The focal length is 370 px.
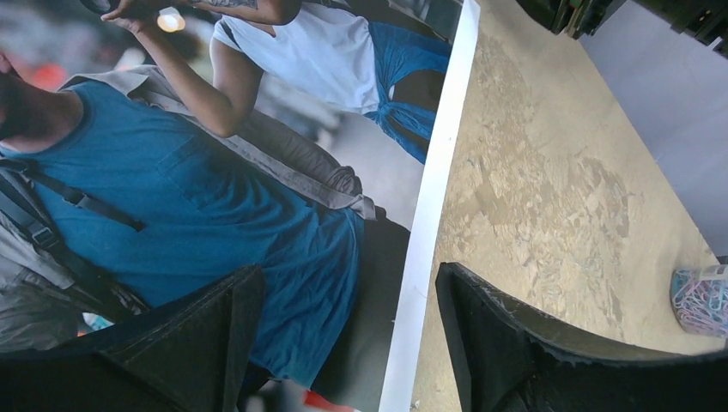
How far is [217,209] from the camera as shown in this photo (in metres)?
0.150

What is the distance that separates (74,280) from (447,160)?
0.182 metres

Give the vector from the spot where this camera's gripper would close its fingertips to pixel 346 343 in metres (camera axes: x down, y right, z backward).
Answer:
(0.035, -0.003, -0.015)

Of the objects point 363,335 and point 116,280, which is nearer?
point 116,280

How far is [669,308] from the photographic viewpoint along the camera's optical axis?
0.308m

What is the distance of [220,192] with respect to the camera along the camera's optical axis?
0.497 feet

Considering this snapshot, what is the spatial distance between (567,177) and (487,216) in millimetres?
97

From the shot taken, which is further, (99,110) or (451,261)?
(451,261)

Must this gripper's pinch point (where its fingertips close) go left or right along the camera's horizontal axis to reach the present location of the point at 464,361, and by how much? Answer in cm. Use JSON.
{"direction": "right", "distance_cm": 3.8}

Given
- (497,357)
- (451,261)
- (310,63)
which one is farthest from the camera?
(451,261)

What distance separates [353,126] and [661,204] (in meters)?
0.322

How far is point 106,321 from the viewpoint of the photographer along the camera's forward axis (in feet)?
0.407

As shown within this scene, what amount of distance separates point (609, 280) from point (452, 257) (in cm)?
15.4

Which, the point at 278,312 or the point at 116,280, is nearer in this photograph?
the point at 116,280

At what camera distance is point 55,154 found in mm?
128

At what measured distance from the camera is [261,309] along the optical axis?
146mm

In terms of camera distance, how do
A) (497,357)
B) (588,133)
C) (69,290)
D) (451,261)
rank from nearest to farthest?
(497,357) < (69,290) < (451,261) < (588,133)

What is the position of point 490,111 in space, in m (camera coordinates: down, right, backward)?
(-0.067, 0.083, -0.251)

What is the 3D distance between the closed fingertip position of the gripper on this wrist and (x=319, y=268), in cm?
2.2

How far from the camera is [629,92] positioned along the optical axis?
0.354m

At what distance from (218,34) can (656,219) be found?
1.240 ft

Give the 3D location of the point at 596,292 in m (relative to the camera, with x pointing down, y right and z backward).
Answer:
(0.060, 0.164, -0.264)

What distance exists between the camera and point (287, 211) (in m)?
0.164

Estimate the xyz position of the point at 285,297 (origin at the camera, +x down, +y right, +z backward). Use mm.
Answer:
(37, -35, -155)

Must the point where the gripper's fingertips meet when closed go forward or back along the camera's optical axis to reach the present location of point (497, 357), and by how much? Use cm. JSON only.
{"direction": "back", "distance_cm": 6.0}

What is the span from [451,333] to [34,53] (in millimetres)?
181

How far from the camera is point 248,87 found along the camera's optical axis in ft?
0.550
